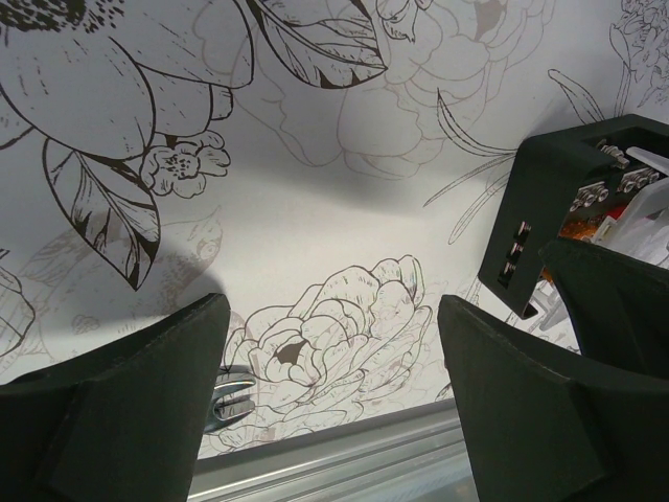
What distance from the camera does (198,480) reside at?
0.221 meters

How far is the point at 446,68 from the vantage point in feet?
0.459

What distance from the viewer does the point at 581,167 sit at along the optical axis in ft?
0.525

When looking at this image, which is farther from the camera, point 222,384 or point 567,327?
point 567,327

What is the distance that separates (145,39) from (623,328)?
179mm

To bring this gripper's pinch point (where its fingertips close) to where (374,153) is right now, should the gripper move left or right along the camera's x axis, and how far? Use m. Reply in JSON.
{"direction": "right", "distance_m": 0.020}

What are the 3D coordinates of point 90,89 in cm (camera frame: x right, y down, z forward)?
(-5.8, -3.9, 9.6)

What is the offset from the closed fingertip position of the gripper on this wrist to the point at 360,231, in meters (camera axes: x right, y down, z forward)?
(0.016, -0.026, 0.016)

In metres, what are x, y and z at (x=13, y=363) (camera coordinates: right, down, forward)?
(-0.101, 0.035, 0.128)

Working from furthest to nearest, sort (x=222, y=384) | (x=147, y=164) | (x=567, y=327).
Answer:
1. (x=567, y=327)
2. (x=222, y=384)
3. (x=147, y=164)

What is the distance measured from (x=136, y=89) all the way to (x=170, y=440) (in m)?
0.087

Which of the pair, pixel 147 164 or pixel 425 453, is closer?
pixel 147 164

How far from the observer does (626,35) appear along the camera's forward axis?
0.173 metres

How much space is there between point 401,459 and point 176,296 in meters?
0.278

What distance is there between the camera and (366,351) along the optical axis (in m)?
0.221

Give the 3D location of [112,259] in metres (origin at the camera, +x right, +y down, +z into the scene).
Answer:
(-0.068, 0.002, 0.123)

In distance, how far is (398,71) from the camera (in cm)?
13.2

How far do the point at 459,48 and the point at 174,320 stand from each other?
4.96 inches

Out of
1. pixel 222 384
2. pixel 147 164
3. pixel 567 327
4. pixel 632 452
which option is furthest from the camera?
pixel 567 327

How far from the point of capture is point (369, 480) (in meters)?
0.331

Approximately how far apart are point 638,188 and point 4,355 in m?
0.267

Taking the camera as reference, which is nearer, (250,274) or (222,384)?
(250,274)

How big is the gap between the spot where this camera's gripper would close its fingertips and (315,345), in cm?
5.3

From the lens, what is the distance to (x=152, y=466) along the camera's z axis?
0.090 meters

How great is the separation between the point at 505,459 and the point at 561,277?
0.105 meters

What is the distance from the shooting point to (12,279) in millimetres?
113

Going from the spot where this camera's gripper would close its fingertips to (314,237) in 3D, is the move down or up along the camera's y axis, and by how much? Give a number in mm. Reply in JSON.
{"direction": "up", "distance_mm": 24}
